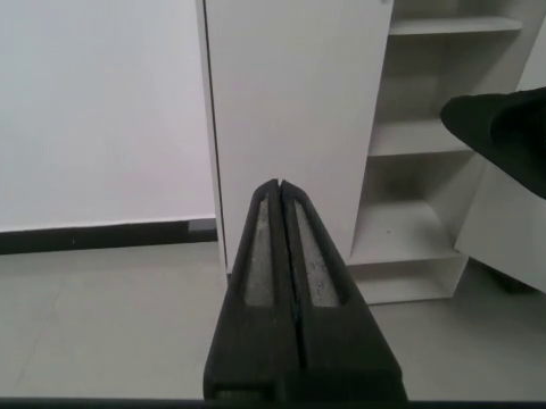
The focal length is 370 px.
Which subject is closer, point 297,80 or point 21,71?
point 297,80

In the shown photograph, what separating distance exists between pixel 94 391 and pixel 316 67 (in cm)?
59.9

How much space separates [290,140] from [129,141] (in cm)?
37.4

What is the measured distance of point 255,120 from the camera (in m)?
0.487

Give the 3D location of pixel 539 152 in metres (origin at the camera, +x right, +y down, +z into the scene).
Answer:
(0.221, -0.043, 0.321)

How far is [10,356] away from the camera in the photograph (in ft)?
2.050

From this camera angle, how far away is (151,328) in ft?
2.239

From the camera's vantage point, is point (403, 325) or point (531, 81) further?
point (403, 325)

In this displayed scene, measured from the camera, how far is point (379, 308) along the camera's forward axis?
0.754 metres

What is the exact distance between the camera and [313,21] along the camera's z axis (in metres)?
0.432

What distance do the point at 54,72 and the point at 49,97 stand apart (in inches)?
1.88

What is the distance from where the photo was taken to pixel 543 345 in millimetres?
706

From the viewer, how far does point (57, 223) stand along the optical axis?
78.9cm

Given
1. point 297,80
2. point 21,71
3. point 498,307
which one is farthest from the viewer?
point 498,307

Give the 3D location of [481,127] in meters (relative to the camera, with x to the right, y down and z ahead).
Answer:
(0.177, -0.066, 0.327)

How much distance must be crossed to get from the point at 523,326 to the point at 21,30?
1060 millimetres

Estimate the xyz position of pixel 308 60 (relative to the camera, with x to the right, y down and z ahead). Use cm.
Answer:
(4.2, -17.5, 45.5)

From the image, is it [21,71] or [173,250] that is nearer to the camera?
[21,71]

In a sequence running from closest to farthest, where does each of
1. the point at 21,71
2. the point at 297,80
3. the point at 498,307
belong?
1. the point at 297,80
2. the point at 21,71
3. the point at 498,307

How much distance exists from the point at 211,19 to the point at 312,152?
8.52 inches

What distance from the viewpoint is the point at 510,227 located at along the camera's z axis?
0.601m

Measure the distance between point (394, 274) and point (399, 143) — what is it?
29.2 cm

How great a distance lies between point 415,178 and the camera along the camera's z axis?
0.840m
